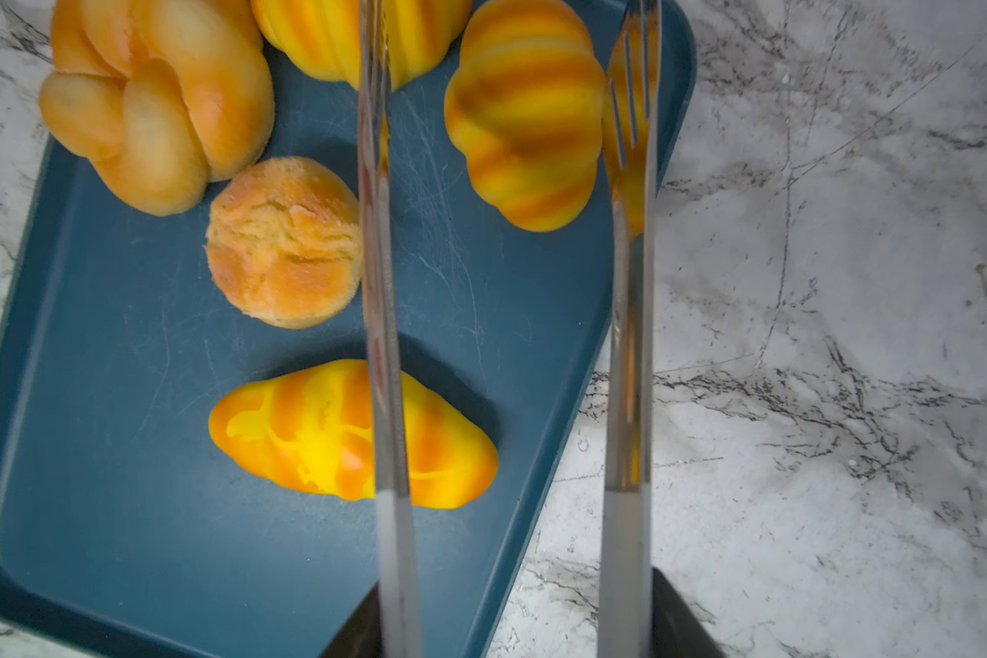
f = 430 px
Consider the ridged golden croissant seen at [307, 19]. Is the bread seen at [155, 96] to its right or its left in the image? -> left
which way should the gripper go, right or left, to line up with the round bun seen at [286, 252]? -> left
Does moving the gripper forward 0.077 m result in the fingertips passing the round bun? (Y/N) -> N.
